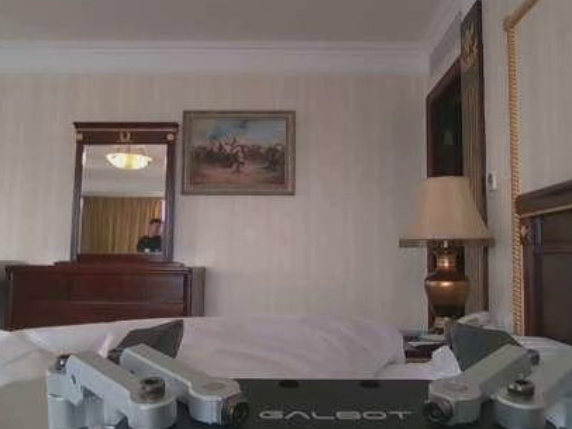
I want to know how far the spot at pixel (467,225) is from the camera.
About 96.8 inches

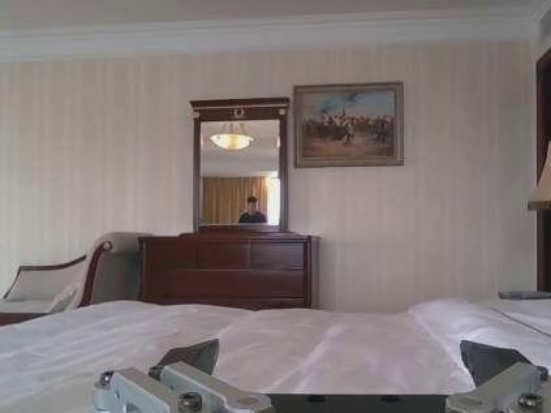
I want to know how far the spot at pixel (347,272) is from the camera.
About 144.8 inches

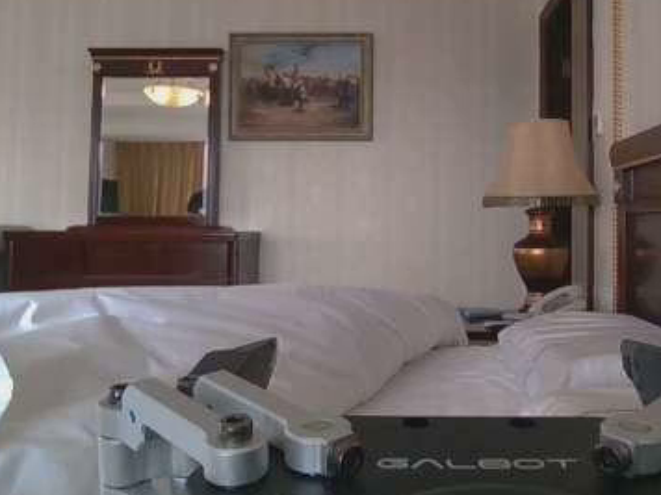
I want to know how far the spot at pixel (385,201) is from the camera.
About 158.1 inches

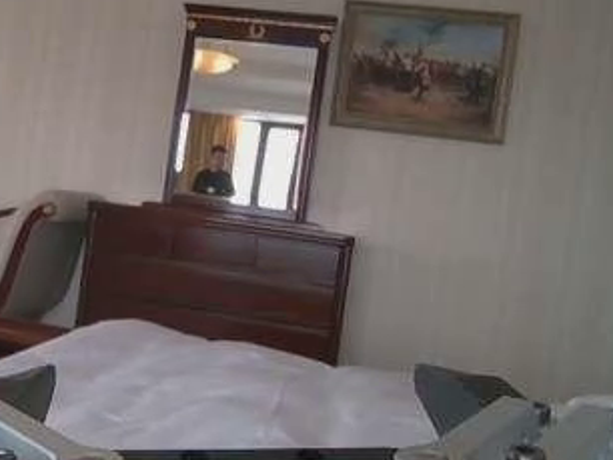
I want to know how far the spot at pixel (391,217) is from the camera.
About 150.0 inches

